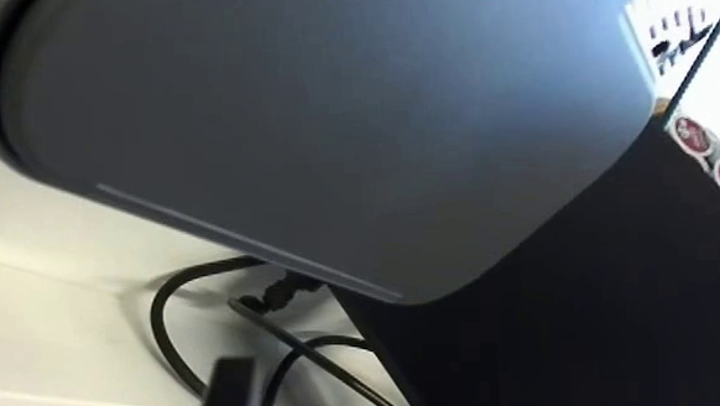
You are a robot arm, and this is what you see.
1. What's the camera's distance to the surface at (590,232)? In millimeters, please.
559 millimeters
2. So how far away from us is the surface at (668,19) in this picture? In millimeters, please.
682 millimeters
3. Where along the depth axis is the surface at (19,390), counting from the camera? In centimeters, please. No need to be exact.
46 centimeters
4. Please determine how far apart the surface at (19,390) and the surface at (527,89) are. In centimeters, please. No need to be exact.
33 centimeters
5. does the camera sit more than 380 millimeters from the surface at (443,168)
no
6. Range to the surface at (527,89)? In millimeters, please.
256 millimeters
